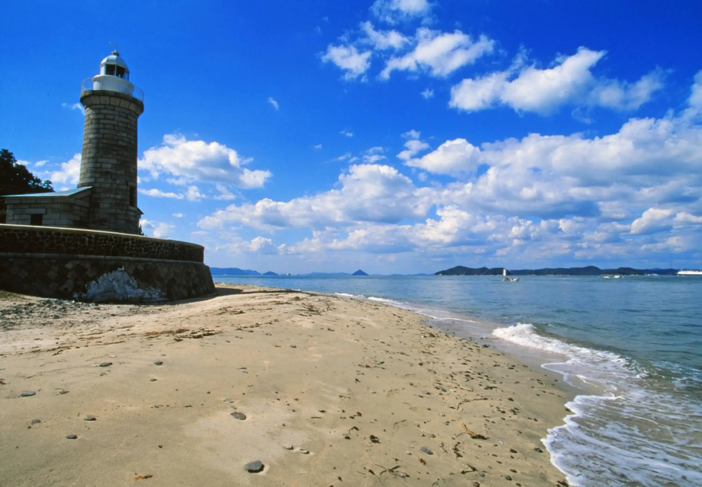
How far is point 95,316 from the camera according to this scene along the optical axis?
11.3m

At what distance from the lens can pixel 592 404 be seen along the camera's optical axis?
7.50 meters

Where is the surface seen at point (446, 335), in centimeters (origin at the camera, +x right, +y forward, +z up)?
(373, 1476, -359)

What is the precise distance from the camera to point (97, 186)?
2184cm

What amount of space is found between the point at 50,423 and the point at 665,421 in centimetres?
916

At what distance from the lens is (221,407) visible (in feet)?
14.8

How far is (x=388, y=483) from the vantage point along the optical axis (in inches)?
144

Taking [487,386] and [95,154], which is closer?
[487,386]

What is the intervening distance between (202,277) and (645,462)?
20802 mm

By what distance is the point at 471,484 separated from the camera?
3938 mm

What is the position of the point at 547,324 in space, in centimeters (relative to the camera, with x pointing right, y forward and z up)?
(1049, 2009, -434)

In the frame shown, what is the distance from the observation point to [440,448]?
4660 millimetres

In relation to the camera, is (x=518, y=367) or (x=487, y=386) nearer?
(x=487, y=386)

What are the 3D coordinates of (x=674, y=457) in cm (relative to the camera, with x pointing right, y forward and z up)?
(456, 530, -301)

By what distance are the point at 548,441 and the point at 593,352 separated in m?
9.33

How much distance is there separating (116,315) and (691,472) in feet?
45.7

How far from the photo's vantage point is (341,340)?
33.0 feet

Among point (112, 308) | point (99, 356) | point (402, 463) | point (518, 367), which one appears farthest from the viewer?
point (112, 308)

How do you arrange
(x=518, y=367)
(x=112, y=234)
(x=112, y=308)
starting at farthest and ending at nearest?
(x=112, y=234), (x=112, y=308), (x=518, y=367)

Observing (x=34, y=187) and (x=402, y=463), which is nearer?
(x=402, y=463)

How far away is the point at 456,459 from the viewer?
14.5 feet

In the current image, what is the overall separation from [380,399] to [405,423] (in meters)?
0.87

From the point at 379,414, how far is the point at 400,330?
8942mm
